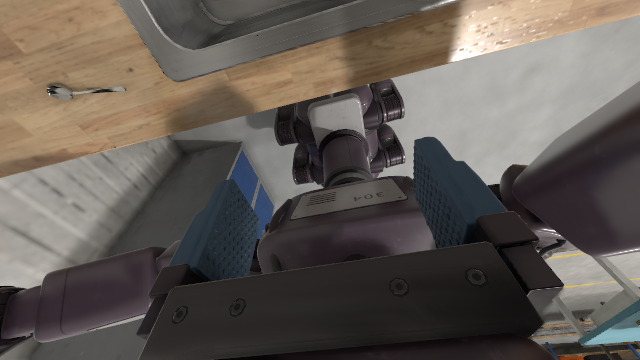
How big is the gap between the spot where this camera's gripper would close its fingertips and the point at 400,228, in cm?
24.2

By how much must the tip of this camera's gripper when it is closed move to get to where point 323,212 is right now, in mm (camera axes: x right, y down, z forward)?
(2, 52, 262)

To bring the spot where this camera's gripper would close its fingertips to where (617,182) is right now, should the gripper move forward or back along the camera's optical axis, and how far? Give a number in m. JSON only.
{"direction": "forward", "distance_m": 0.054}

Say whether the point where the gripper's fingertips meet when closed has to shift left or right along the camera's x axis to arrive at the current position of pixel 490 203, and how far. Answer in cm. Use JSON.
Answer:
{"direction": "right", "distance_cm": 5.2}

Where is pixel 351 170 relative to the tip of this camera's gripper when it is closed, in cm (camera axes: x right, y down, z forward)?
(9.0, -3.2, 56.3)

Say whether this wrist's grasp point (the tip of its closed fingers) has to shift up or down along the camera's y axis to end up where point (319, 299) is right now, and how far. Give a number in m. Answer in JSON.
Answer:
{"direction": "down", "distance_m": 0.027}

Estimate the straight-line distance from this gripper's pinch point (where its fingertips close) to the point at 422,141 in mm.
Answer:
54

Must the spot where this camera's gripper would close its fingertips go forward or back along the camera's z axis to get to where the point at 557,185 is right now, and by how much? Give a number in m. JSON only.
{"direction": "forward", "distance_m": 0.089}

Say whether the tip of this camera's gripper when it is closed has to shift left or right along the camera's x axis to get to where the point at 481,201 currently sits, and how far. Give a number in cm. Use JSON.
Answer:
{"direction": "right", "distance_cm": 4.9}

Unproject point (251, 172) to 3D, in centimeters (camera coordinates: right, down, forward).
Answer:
(-46.5, -5.1, 157.8)

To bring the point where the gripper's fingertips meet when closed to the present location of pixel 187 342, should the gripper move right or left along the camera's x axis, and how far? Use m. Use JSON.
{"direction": "left", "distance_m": 0.038}

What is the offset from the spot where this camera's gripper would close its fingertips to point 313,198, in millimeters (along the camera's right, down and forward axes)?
(-17, 35, 349)

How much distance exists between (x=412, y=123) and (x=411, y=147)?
18.6cm

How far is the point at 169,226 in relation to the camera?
3.510 feet

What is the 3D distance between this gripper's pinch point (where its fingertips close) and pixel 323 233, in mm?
231

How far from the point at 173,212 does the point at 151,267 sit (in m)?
0.88

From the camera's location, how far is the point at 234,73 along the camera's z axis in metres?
0.42

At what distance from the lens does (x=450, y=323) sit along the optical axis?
0.162ft

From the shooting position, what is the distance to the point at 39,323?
34.4 centimetres

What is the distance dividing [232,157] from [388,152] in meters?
0.93
